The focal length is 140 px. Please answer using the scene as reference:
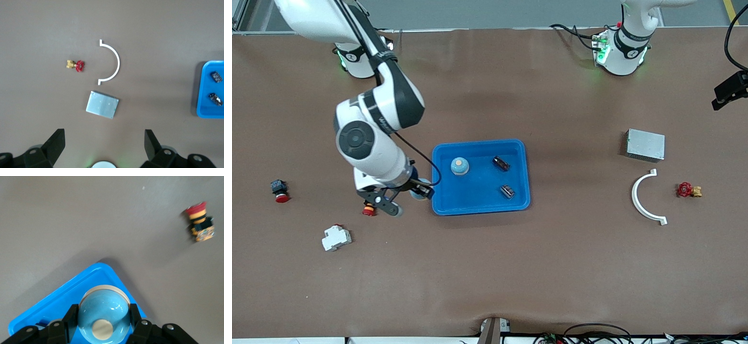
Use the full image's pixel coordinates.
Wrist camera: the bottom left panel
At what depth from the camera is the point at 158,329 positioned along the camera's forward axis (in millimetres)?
112

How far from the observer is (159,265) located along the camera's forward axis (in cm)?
33.5

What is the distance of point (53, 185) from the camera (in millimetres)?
311

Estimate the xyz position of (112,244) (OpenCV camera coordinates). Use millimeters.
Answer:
(-2, -39, 331)

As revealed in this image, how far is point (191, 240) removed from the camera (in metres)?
0.320

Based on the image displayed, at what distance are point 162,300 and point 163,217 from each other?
0.208m

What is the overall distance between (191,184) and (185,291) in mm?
252

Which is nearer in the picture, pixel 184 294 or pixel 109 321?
pixel 109 321

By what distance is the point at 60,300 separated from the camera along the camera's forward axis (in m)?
0.362

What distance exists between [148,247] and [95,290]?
0.216 metres

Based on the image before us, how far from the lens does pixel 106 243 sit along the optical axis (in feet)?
1.087

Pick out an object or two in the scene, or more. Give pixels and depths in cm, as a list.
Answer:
- blue bell (103, 315): 12.7 cm

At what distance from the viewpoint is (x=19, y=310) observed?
0.377m

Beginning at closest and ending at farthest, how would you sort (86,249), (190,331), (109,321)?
(109,321), (86,249), (190,331)

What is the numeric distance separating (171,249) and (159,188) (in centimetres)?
14.2

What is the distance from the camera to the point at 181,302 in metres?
0.350

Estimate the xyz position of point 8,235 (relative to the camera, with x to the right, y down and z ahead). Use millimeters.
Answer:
(-263, -63, 338)

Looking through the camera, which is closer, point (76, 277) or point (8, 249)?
point (76, 277)
